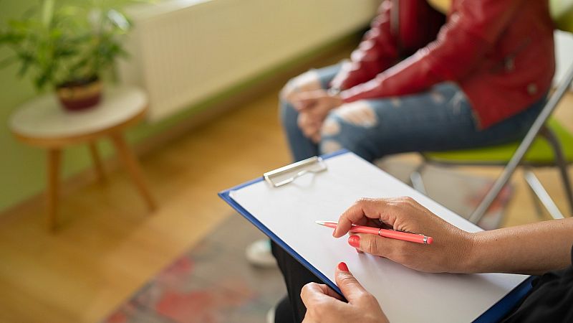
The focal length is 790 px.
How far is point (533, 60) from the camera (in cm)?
152.4
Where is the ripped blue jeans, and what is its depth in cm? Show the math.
Position in the image: (403, 123)
Edges: (283, 125), (534, 119)
Apparent size = √((534 − 283)² + (125 − 119)²) = 251 px
True size ≈ 49.2 cm
Depth = focal length × true size / apparent size = 790 × 49.2 / 251 = 154.9 cm
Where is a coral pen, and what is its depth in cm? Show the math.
Position in the image: (383, 232)
Edges: (316, 221), (432, 241)
Apparent size = √((432 − 316)² + (241 − 221)²) = 118 px
True size ≈ 15.4 cm
Depth = focal length × true size / apparent size = 790 × 15.4 / 118 = 103.1 cm
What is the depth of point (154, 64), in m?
2.283
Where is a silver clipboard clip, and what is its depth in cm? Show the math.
Position in the image: (294, 171)
Edges: (264, 179), (324, 161)
Apparent size = √((324 − 264)² + (179 − 161)²) = 63 px
True size ≈ 9.4 cm
Depth = focal length × true size / apparent size = 790 × 9.4 / 63 = 117.9 cm
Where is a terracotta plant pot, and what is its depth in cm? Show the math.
Position in the image: (79, 94)
Edges: (58, 98), (101, 89)
Apparent size = √((101 − 58)² + (98 − 89)²) = 44 px
True size ≈ 10.9 cm
Depth = focal length × true size / apparent size = 790 × 10.9 / 44 = 195.7 cm
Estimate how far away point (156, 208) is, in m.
2.142
